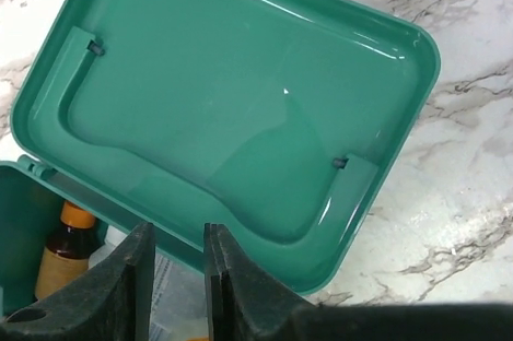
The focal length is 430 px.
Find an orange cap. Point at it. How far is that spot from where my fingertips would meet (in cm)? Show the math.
Where the fingertips would meet: at (179, 230), depth ~ 14.9 cm
Orange cap: at (73, 216), depth ~ 35.6 cm
Ahead = object depth - fingertip depth = 35.6 - 14.9 = 20.7 cm
Right of the fingertips ~ -9.7 cm
Down from the fingertips ~ 1.4 cm
Straight-line distance = sqrt(ahead**2 + right**2 + down**2) = sqrt(20.7**2 + (-9.7)**2 + 1.4**2) = 22.9 cm
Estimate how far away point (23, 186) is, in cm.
31.0
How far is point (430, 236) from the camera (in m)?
0.31
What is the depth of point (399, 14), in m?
0.30
